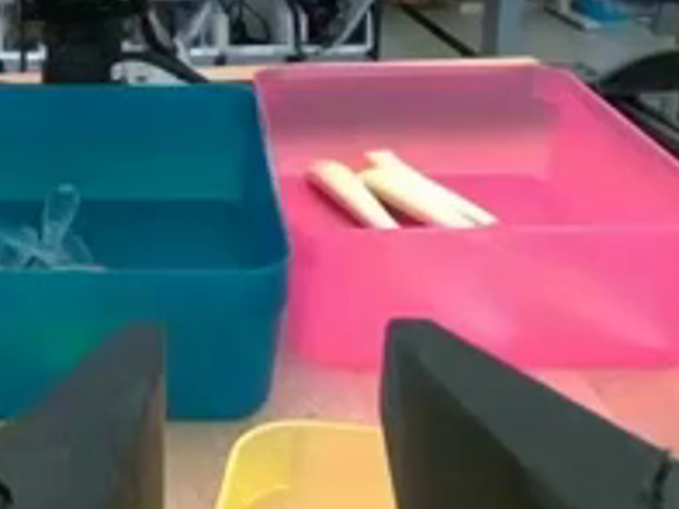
Find the depth of the spot at pixel (625, 1). In cm, please. A rough figure will do. Number only.
332
Find the depth of the spot at pixel (666, 344). In cm, please. A rough figure will do. Number only.
50
Find the depth of the spot at pixel (285, 403). In cm, please. A rough figure will do. Number only.
46
Find the depth of the spot at pixel (597, 212). In cm, please. A rough figure will do. Number only.
62
Find the depth of the spot at pixel (292, 282). In cm, please. A rough figure will do. Number only.
45
